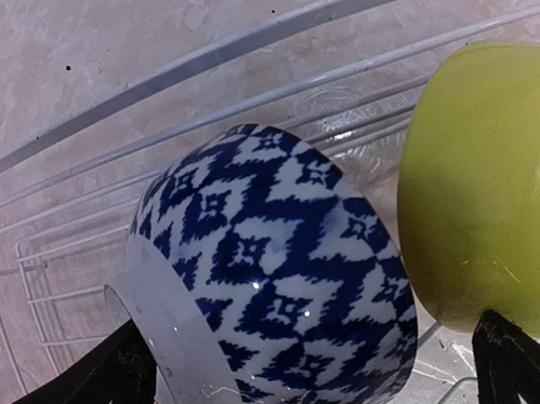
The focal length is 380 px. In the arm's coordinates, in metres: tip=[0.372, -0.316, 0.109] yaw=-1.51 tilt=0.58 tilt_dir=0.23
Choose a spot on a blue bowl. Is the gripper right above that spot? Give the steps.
Blue bowl: at (275, 269)
Where the gripper would land: (313, 339)
Gap right in the picture ≈ -0.007 m
Gap up in the picture ≈ 0.022 m
Picture right, in the arm's axes = (cos(yaw), sin(yaw)) = (cos(-1.51), sin(-1.51)) = (0.061, -0.998)
Picture up, in the arm's axes = (-sin(yaw), cos(yaw)) = (0.998, 0.061)
Move = gap right × picture right + gap up × picture up = -0.007 × (0.061, -0.998) + 0.022 × (0.998, 0.061) = (0.022, 0.008) m
Goal = tip + move = (0.372, -0.316) + (0.022, 0.008) = (0.394, -0.308) m
Distance to move = √(0.022² + 0.008²) = 0.023 m
Lined up (within 0.02 m)? 0.023 ≥ 0.02, so no
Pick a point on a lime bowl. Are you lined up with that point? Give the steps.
Lime bowl: at (524, 183)
Where the gripper would land: (313, 339)
Gap right in the picture ≈ 0.053 m
Gap up in the picture ≈ 0.040 m
Picture right, in the arm's axes = (cos(yaw), sin(yaw)) = (cos(-1.51), sin(-1.51)) = (0.061, -0.998)
Picture up, in the arm's axes = (-sin(yaw), cos(yaw)) = (0.998, 0.061)
Move = gap right × picture right + gap up × picture up = 0.053 × (0.061, -0.998) + 0.040 × (0.998, 0.061) = (0.043, -0.050) m
Goal = tip + move = (0.372, -0.316) + (0.043, -0.050) = (0.415, -0.366) m
Distance to move = √(0.043² + (-0.050)²) = 0.066 m
Lined up (within 0.02 m)? 0.066 ≥ 0.02, so no
